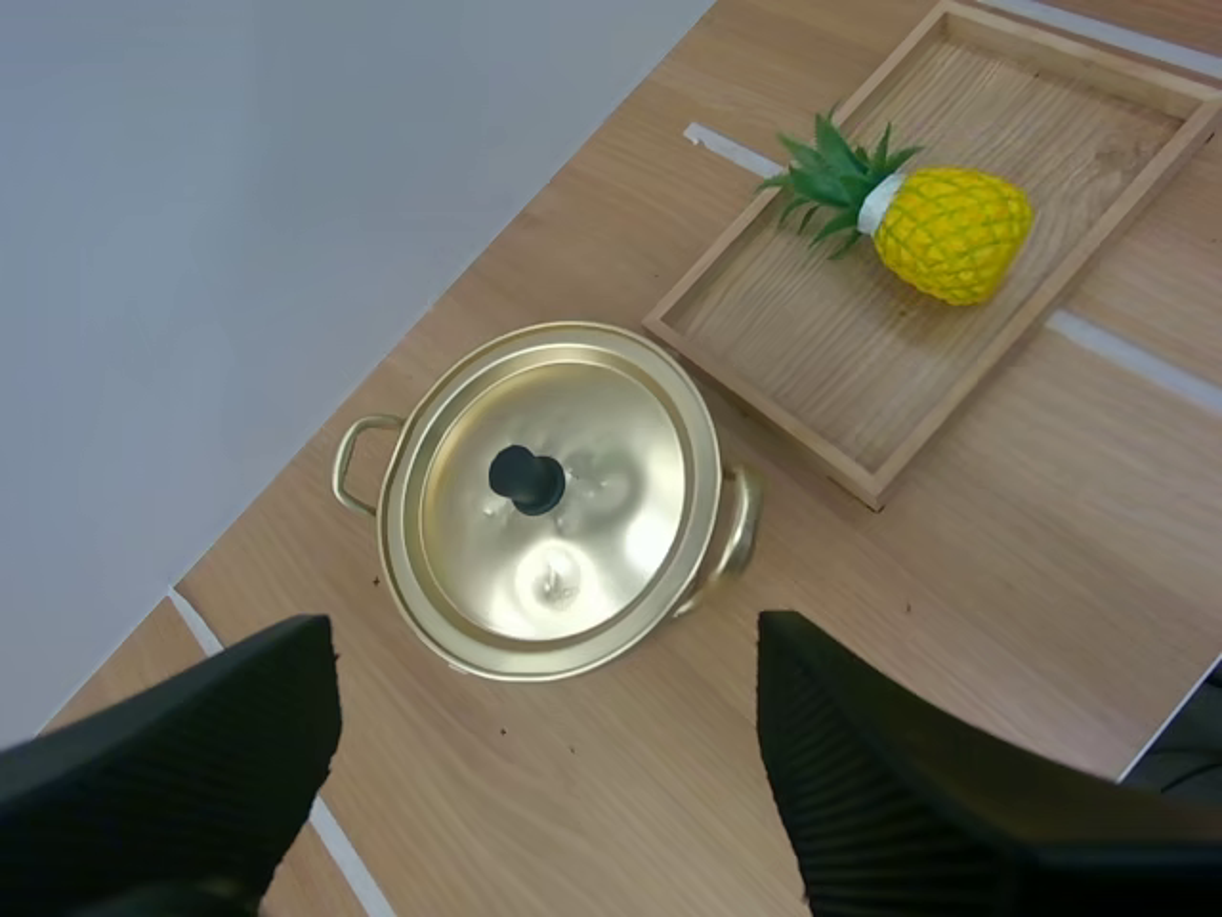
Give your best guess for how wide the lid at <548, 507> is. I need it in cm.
16.8 cm

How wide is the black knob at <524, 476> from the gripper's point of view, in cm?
2.3 cm

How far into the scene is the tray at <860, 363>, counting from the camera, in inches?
15.1 in

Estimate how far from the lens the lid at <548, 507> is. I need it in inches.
13.0 in

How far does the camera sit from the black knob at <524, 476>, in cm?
31.4 cm

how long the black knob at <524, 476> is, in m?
0.033 m

